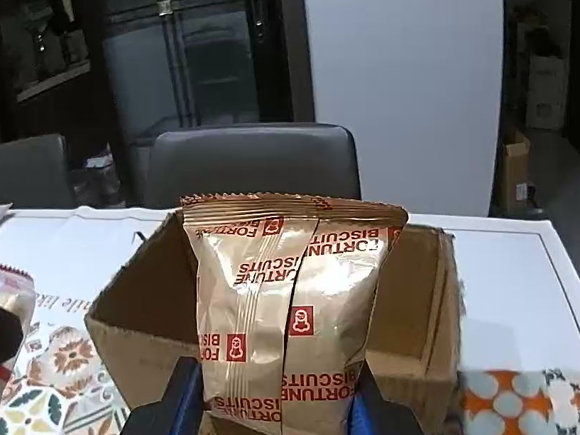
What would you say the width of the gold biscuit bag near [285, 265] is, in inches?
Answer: It measures about 1.8 inches.
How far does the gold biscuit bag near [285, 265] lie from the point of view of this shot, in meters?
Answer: 0.106 meters or so.
